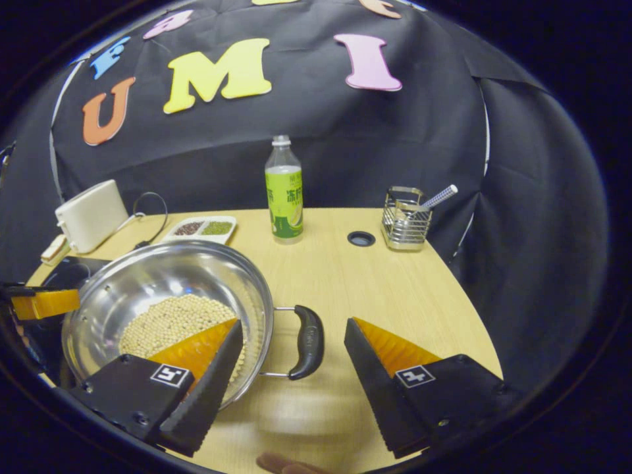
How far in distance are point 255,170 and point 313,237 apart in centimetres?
33.3

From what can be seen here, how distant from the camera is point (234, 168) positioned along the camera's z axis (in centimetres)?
57.7

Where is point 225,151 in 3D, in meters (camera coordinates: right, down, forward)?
(-0.264, -0.297, 0.546)

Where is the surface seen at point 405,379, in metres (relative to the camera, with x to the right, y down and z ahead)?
(0.041, 0.068, 0.064)

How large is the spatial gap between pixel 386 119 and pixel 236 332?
668 millimetres

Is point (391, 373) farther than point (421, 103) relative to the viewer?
No

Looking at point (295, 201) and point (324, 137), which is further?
point (324, 137)

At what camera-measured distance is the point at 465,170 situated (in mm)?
572

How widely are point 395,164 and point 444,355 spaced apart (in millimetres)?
586

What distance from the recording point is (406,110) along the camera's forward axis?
1.621ft

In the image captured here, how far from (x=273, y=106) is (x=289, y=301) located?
57.7 centimetres

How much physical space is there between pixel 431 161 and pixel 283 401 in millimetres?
746

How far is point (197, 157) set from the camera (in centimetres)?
54.2

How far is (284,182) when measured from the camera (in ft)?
1.075

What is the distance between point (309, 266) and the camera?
1.103 ft

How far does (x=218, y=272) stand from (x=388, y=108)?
648 mm

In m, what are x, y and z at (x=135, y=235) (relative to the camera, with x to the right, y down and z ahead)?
(-0.463, -0.009, 0.399)

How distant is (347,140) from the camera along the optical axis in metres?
0.554

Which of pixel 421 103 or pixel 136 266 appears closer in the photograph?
pixel 136 266

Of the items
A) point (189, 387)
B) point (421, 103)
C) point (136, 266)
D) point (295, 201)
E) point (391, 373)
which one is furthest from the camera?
point (421, 103)

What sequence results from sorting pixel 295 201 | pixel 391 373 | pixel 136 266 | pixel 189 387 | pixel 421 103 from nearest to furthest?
pixel 189 387 < pixel 391 373 < pixel 136 266 < pixel 295 201 < pixel 421 103

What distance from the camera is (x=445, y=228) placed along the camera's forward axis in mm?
693

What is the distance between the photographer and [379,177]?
61.2 centimetres
